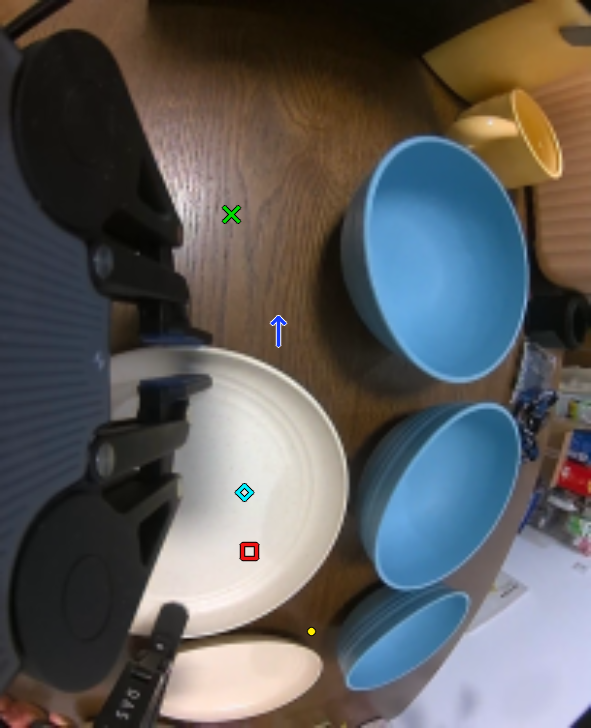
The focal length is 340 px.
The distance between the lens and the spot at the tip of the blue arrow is 207 millimetres.
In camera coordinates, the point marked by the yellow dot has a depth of 263 millimetres.
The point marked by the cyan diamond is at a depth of 186 millimetres.
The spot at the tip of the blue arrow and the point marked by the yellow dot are 303 millimetres apart.
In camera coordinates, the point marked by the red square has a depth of 189 millimetres.
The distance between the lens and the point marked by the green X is 188 millimetres.
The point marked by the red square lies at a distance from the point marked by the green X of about 206 millimetres.
